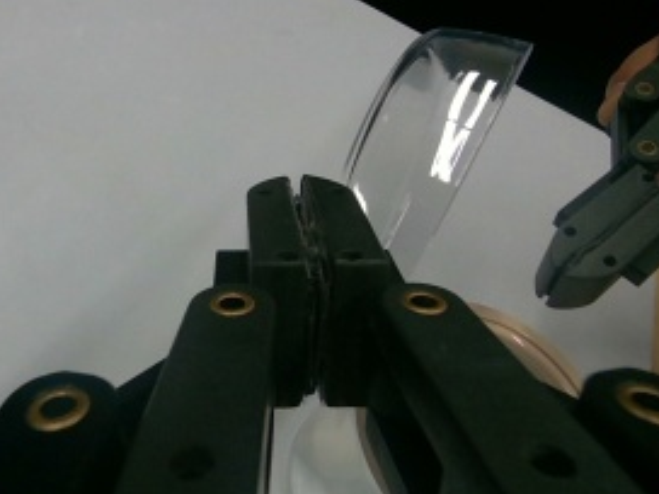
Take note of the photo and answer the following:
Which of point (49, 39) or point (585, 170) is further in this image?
point (585, 170)

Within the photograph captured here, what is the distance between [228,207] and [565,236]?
194 mm

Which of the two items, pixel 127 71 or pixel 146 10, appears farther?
pixel 146 10

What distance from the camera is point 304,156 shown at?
1.172ft

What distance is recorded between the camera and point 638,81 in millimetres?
174

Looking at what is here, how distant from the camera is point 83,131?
0.296 m

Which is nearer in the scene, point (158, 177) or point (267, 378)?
point (267, 378)

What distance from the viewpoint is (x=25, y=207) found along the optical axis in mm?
250

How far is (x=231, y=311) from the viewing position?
0.075 m

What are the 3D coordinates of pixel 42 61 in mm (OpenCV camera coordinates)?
(-189, -122, 321)

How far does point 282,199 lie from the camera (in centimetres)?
10.8

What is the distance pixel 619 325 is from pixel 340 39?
0.320m

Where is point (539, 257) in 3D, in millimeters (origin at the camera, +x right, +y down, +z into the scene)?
(141, 7, 381)

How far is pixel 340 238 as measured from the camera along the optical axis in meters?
0.091

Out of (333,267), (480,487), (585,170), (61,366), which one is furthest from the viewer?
(585,170)

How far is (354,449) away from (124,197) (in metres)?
0.175

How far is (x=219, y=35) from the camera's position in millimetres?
417

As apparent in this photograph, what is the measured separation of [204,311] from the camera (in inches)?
2.91

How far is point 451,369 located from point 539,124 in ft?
1.606

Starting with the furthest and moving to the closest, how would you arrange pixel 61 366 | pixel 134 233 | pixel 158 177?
pixel 158 177 > pixel 134 233 > pixel 61 366

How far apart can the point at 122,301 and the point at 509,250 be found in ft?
0.843

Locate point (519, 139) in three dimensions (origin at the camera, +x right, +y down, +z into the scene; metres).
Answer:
(0.161, -0.093, 0.474)

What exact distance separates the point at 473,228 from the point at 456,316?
30.8 cm
